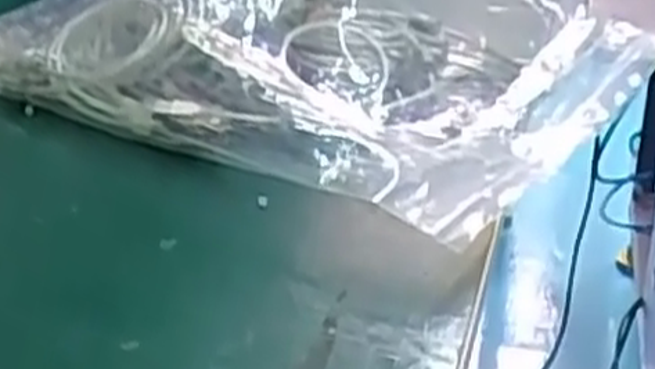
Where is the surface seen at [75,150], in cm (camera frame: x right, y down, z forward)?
(-16.6, -2.3, 73.6)

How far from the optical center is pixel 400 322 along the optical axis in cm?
55.9

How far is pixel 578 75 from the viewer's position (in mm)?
778

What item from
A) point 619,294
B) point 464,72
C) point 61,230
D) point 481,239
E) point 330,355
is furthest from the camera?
point 619,294

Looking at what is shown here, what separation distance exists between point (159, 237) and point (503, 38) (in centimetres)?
33.3

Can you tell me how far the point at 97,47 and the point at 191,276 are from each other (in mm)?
304

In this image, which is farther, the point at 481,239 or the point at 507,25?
the point at 507,25

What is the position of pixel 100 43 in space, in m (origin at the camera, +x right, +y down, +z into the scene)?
(-0.169, -0.105, 0.827)

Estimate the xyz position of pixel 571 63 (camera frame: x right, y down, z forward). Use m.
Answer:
(0.176, -0.088, 0.786)

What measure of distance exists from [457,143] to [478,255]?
0.399ft

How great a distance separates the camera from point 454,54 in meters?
0.830

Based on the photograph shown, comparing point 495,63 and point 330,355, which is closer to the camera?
point 330,355

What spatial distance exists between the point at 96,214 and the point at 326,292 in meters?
0.162

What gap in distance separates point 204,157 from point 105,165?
0.206 ft

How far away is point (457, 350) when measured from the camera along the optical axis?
0.528m

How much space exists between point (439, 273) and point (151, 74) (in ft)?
0.911

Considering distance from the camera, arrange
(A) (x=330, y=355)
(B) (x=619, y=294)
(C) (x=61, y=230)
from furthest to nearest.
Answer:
1. (B) (x=619, y=294)
2. (C) (x=61, y=230)
3. (A) (x=330, y=355)

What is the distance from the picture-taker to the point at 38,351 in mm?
521

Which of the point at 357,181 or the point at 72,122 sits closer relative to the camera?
the point at 357,181

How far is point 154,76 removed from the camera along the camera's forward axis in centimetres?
75.4

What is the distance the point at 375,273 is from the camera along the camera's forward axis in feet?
1.898

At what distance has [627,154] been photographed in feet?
6.456

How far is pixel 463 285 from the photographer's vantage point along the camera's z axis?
0.577m
